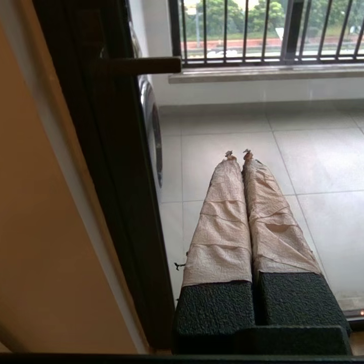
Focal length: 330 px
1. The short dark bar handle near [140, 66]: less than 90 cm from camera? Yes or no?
Yes
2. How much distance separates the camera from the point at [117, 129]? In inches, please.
Roughly 20.3 in from the viewpoint.
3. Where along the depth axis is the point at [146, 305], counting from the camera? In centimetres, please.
It's 88.9 cm away.
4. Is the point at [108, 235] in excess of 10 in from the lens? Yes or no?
Yes
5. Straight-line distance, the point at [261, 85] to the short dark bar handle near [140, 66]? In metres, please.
Approximately 1.867 m.
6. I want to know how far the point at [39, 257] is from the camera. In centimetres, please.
57.1 cm or so.
